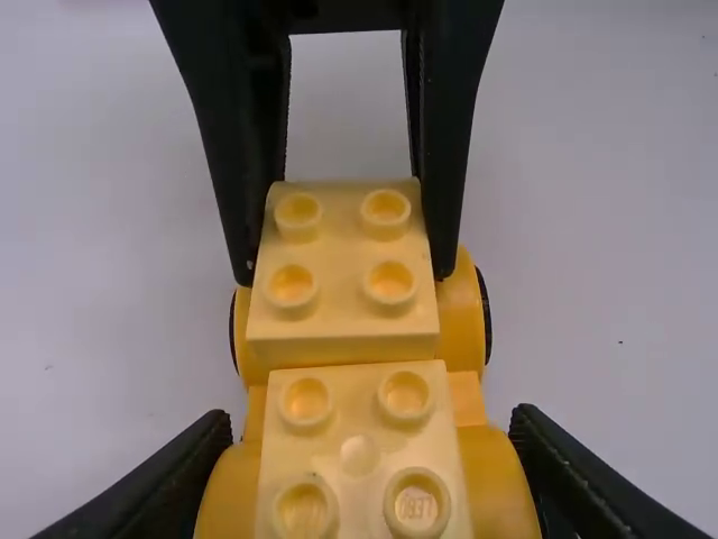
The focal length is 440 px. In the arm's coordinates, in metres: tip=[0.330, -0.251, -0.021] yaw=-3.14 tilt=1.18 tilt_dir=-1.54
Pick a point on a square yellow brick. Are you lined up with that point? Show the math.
Square yellow brick: pixel (359, 450)
Going straight down, the gripper lands at: (370, 432)
Error right in the picture ~ 0.000 m
Error up in the picture ~ -0.013 m
Picture right, in the arm's axes = (cos(yaw), sin(yaw)) = (cos(-3.14), sin(-3.14)) = (-1.000, -0.002)
Picture up, in the arm's axes = (-sin(yaw), cos(yaw)) = (0.002, -1.000)
Move = error right * picture right + error up * picture up = 0.000 * (-1.000, -0.002) + (-0.013) * (0.002, -1.000) = (0.000, 0.013) m
New position = tip + move = (0.330, -0.251) + (0.000, 0.013) = (0.330, -0.238) m
Length of the move = sqrt(0.000**2 + 0.013**2) = 0.013 m
Lined up (within 0.02 m)? 0.013 < 0.02, so yes
